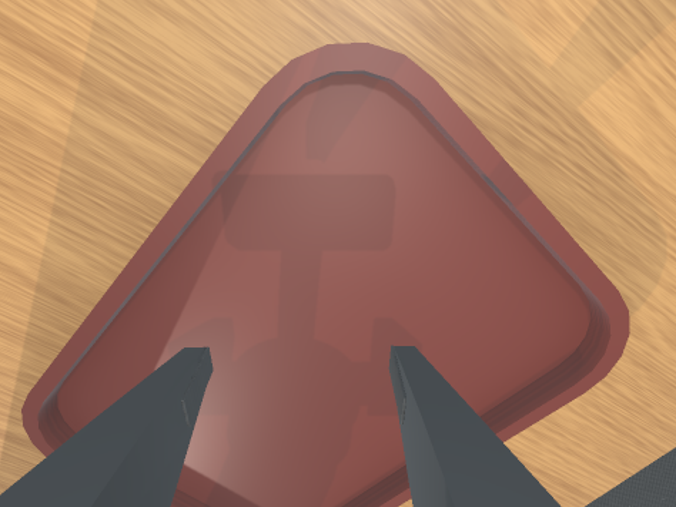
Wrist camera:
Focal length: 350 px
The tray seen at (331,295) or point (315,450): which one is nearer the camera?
tray seen at (331,295)
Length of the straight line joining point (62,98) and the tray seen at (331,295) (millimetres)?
128
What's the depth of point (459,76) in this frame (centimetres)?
12.2
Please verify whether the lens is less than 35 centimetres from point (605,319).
yes
